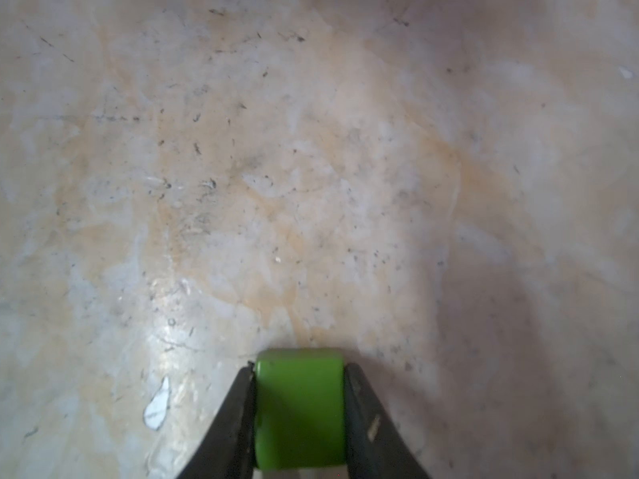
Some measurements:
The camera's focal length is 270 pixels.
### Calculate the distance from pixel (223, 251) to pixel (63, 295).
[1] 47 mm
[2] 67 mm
[2] 67 mm

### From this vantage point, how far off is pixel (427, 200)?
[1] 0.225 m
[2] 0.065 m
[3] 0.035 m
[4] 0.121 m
[4] 0.121 m

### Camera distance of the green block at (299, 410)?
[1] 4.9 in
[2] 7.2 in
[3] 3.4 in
[3] 3.4 in

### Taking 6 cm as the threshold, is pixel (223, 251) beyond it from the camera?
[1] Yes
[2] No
[1] Yes

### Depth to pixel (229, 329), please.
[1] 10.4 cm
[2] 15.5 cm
[1] 10.4 cm

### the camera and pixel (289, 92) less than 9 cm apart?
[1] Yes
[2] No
[2] No

